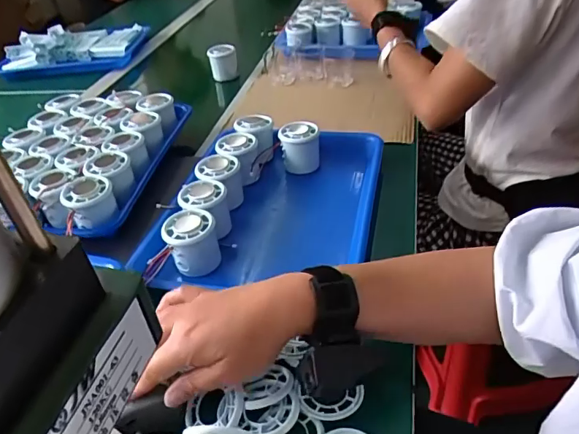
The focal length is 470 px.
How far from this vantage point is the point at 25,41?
113.3cm

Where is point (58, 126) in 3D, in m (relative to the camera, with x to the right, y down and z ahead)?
(-0.342, -0.134, 0.697)

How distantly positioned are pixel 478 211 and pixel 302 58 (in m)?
0.487

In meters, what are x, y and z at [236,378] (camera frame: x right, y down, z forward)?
(-0.038, 0.117, 0.344)

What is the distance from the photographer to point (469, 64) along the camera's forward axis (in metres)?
0.630

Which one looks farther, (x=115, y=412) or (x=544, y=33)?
(x=544, y=33)

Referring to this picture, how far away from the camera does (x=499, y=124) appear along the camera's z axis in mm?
740

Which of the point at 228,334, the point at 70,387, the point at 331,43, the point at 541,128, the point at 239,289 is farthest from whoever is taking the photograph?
the point at 331,43

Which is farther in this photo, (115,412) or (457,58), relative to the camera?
(457,58)

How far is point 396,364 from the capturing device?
399mm

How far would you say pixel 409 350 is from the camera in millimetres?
409

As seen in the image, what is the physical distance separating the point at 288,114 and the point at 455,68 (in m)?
0.439

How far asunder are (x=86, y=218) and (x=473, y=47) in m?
0.533

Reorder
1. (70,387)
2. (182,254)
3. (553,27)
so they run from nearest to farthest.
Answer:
(70,387) < (182,254) < (553,27)

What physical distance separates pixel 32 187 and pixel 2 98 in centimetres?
59.7

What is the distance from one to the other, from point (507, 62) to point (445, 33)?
0.318ft

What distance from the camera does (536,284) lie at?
13.63 inches

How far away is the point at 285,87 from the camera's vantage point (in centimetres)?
92.5

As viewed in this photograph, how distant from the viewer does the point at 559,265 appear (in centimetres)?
32.8

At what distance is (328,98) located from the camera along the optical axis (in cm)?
100.1

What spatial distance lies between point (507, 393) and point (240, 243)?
0.833 meters

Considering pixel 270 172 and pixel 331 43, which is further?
pixel 331 43

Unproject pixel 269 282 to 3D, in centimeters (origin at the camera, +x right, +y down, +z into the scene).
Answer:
(-1.6, 5.1, 36.8)
